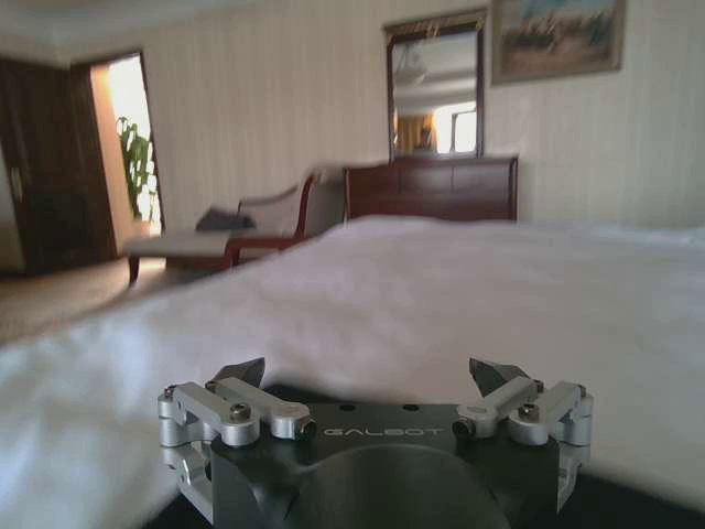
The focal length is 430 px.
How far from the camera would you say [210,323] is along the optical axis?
490mm

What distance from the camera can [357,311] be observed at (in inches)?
20.28

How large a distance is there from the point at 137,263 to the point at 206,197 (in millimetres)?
863

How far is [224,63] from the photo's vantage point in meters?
3.660

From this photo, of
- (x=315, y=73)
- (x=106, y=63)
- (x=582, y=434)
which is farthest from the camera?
(x=106, y=63)

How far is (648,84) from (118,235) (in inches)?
189.94

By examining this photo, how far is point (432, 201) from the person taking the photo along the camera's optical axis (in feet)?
9.353

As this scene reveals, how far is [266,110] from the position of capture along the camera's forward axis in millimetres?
3622

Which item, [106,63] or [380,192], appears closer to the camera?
[380,192]

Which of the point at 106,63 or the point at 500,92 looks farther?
the point at 106,63

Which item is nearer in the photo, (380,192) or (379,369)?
(379,369)

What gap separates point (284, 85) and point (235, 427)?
3767 millimetres

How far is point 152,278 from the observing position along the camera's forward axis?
3750mm

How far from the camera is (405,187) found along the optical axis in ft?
9.492

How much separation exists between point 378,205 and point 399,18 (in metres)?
1.407

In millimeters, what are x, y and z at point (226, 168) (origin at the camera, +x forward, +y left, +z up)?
(3856, 1085, 898)

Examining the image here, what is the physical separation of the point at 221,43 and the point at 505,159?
2.573m

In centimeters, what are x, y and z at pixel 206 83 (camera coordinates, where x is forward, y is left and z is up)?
(375.6, 123.6, 162.3)

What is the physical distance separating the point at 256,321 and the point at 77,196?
14.878ft

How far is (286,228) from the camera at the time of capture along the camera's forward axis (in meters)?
3.033

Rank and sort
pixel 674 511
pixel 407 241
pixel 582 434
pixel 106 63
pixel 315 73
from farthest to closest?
pixel 106 63 → pixel 315 73 → pixel 407 241 → pixel 674 511 → pixel 582 434

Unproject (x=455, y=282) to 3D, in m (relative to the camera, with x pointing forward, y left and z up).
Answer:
(0.623, -0.156, -0.021)

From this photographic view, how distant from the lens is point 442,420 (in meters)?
0.132
